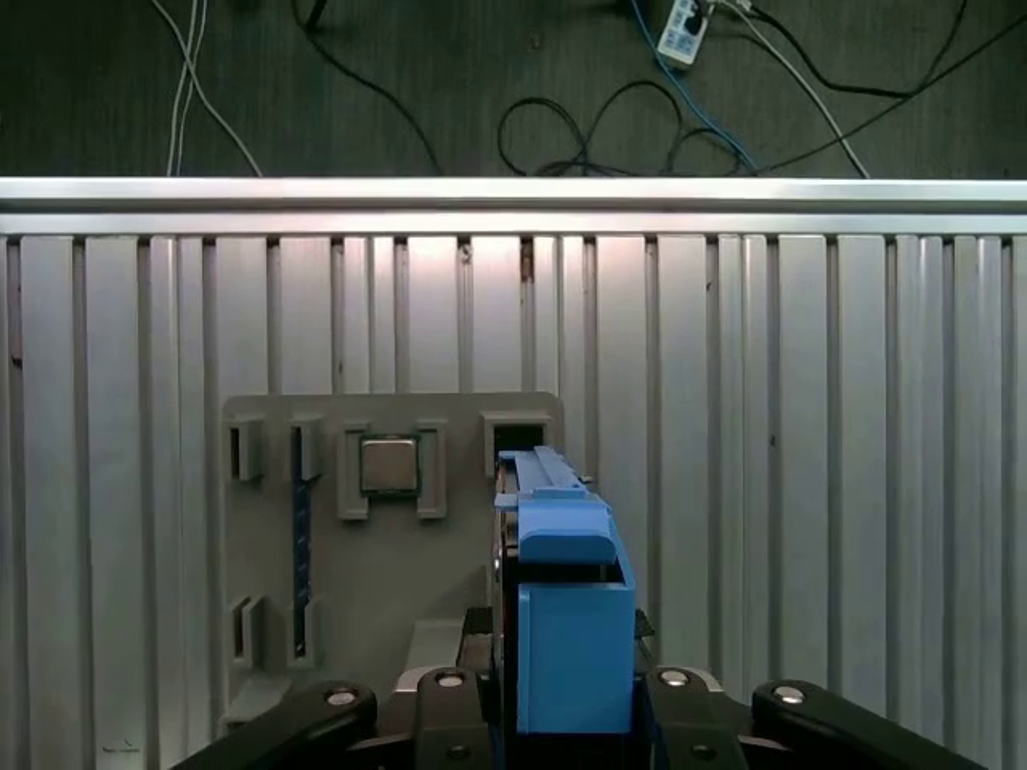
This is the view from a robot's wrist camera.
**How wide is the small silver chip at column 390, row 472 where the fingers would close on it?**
Maybe 0.035m.

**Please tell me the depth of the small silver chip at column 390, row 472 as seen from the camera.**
About 0.383m from the camera.

